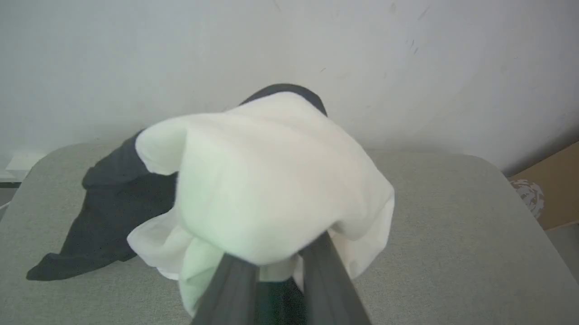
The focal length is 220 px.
What distance separates the spot at pixel [408, 226] from the camera? Answer in a sentence.
=> It's about 0.425 m away.
At what distance from the camera does the spot at pixel [520, 170] appear? Tell me briefly.
=> Estimated at 0.825 m.
Which of the spot at pixel [182, 96] and the spot at pixel [381, 287] is the camera farther from? Answer in a sentence.
=> The spot at pixel [182, 96] is the more distant one.
Estimate the distance between the camera and the spot at pixel [87, 281]. Answer in a sentence.
=> I'd estimate 0.267 m.
I need to know: is the spot at pixel [135, 32] over 0.56 m from the camera?
=> no
